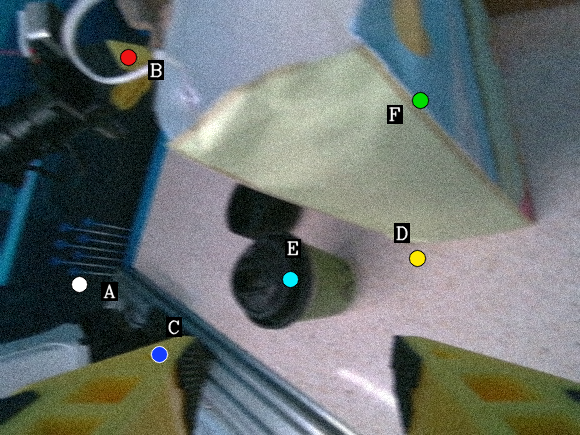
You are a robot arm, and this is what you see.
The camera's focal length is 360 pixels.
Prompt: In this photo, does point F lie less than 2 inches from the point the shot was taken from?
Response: Nope.

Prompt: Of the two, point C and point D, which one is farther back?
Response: Point D.

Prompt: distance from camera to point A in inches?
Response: Roughly 30.2 inches.

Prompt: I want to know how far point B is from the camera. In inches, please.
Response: Roughly 13.6 inches.

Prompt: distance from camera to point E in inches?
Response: Roughly 11.6 inches.

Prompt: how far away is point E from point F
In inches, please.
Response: Roughly 7.7 inches.

